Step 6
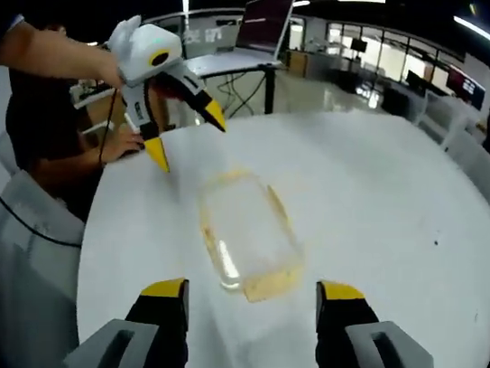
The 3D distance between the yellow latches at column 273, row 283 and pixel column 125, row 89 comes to 295 millimetres.
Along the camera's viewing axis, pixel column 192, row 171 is 335 millimetres out.
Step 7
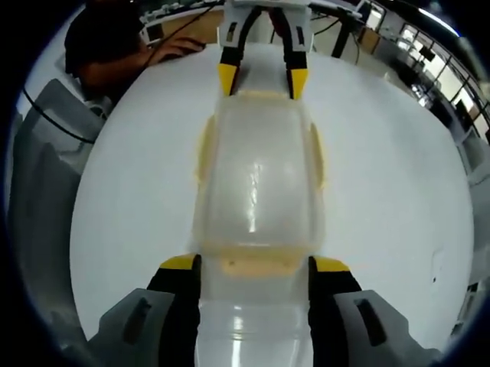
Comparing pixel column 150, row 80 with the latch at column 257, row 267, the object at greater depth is pixel column 150, row 80.
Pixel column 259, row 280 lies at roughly 117 millimetres from the camera.
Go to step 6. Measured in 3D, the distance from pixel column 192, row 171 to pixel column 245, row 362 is 300 millimetres.
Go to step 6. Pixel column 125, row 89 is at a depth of 187 millimetres.
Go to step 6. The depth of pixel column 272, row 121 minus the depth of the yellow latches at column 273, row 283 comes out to 297 millimetres.
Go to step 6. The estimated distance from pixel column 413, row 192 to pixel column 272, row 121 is 391 millimetres.
